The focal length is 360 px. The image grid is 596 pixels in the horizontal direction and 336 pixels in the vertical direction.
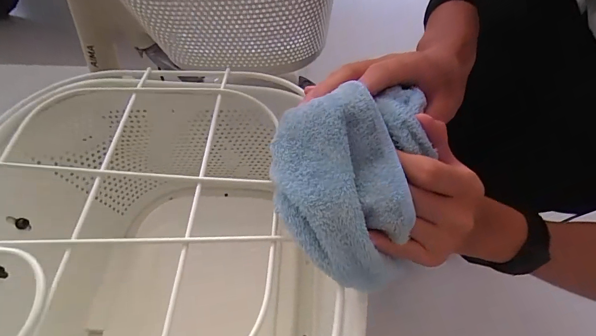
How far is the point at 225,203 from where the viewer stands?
453 mm

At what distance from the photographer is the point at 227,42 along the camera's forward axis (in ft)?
1.450

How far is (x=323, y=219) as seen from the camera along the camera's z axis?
0.212 meters

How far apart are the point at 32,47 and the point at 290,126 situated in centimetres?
162.7

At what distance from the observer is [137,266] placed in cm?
43.4

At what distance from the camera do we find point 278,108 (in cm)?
36.3

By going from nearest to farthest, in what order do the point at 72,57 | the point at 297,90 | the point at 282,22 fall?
the point at 297,90, the point at 282,22, the point at 72,57

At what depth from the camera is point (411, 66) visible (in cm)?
27.1

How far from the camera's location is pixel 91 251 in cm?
40.9

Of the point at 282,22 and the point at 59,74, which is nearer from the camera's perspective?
the point at 282,22

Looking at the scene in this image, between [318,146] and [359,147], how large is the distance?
0.089ft

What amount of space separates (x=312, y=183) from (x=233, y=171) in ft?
0.802

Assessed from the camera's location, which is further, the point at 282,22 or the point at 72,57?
the point at 72,57

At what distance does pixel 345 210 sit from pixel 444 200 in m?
0.071

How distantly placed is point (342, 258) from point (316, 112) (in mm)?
90

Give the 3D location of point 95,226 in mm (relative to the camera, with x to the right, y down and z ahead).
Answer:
(-235, 68, 422)

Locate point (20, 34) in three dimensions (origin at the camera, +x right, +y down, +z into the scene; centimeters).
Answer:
(-103.4, -49.7, 135.4)

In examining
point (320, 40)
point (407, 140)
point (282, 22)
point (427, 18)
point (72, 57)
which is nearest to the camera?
point (407, 140)

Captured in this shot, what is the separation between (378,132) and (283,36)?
258 mm

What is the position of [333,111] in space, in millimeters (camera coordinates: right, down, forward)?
(22, -35, 225)

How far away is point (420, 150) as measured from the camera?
24.2 centimetres

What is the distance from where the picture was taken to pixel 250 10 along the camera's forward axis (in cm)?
40.4
